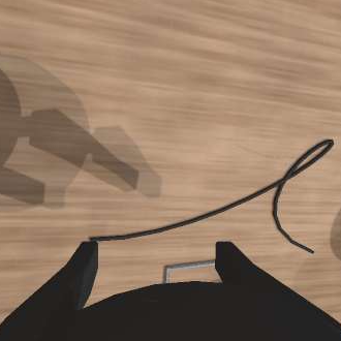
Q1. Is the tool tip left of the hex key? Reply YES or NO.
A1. YES

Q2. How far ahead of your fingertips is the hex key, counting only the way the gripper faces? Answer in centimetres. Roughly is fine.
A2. 9

